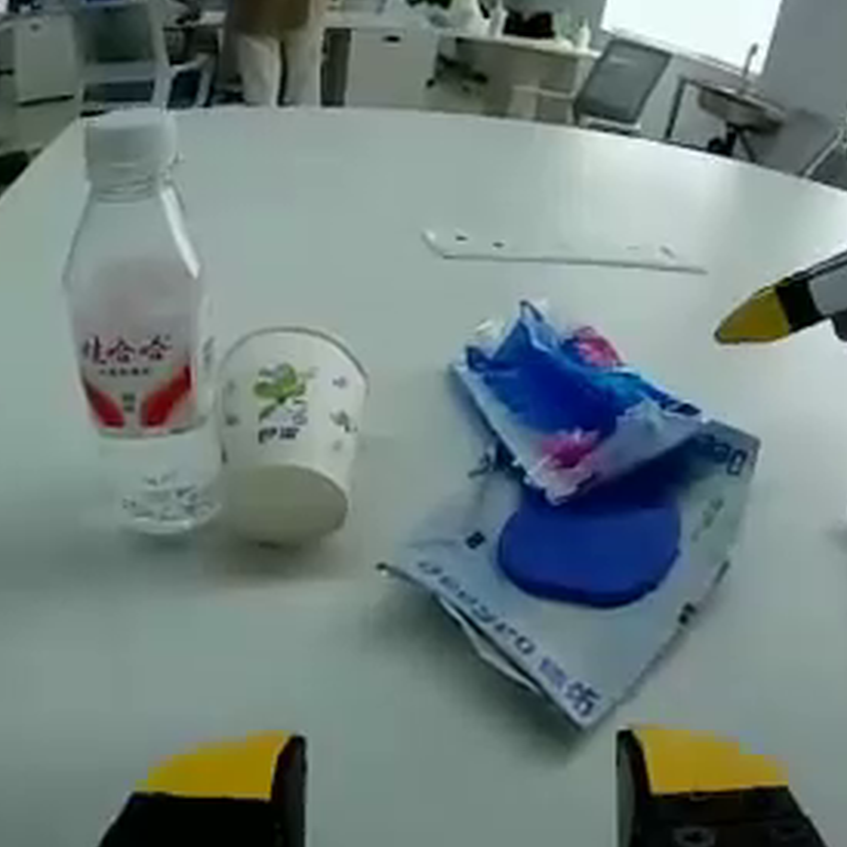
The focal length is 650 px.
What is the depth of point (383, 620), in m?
0.255
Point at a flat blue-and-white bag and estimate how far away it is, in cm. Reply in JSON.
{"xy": [574, 577], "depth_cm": 27.5}
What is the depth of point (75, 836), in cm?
16.1
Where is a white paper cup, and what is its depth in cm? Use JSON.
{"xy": [291, 435], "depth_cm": 25.0}
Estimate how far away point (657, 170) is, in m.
0.938
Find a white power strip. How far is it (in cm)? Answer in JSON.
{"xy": [562, 251], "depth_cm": 58.0}
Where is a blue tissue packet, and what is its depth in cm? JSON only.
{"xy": [562, 398], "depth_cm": 33.9}
